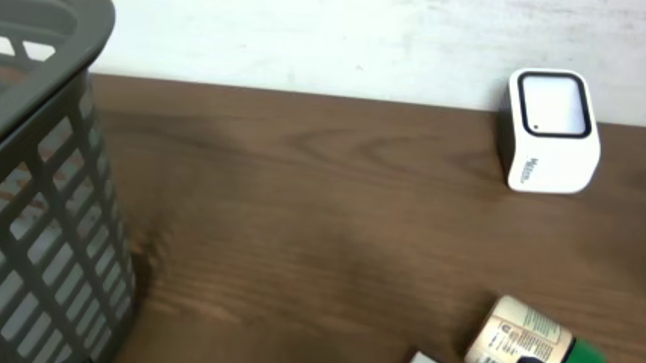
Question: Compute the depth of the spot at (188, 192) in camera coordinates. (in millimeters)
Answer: 536 mm.

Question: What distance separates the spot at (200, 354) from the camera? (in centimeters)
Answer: 40.9 cm.

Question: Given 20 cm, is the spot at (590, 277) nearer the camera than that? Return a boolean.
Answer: False

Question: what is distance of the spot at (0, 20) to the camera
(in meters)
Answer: 0.292 m.

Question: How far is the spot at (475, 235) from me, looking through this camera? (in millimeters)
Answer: 510 mm.

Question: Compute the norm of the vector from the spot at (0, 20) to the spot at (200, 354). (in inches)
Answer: 11.3 in.

